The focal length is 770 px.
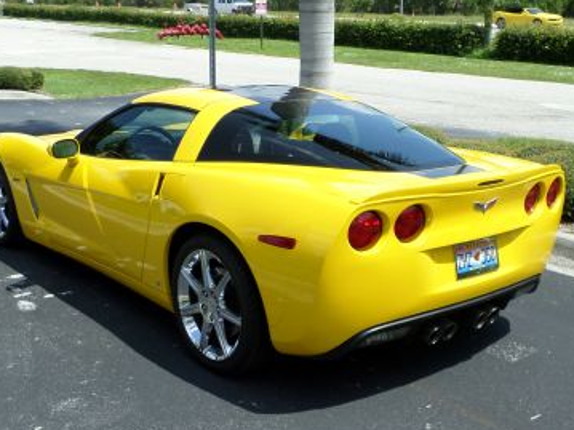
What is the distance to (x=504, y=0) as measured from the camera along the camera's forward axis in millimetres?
62656

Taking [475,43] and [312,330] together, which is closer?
[312,330]

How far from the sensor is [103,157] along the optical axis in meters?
4.78

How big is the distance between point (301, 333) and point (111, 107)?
39.4ft

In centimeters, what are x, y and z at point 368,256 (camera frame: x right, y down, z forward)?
(35, 18, 328)

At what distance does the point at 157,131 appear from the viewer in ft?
14.9

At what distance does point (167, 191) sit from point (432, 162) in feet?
4.56

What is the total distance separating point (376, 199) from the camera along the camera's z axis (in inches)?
128

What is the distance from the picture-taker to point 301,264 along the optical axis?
331cm

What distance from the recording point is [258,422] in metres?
3.45

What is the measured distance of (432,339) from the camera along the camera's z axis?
3.66m

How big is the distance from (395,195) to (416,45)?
32908 millimetres

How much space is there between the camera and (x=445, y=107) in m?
15.7

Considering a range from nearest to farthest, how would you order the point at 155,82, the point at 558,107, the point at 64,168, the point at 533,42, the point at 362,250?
the point at 362,250, the point at 64,168, the point at 558,107, the point at 155,82, the point at 533,42

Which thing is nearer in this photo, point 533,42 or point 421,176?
point 421,176

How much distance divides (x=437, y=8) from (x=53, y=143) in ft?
258

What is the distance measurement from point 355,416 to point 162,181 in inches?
63.1

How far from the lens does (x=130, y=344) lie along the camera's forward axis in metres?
4.31

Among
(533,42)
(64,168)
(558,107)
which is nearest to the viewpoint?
(64,168)

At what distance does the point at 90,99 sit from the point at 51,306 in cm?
1198

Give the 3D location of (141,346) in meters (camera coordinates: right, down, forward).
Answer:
(-0.80, 0.72, 4.28)

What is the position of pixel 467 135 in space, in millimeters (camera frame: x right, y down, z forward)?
(2805, -1239, 11956)
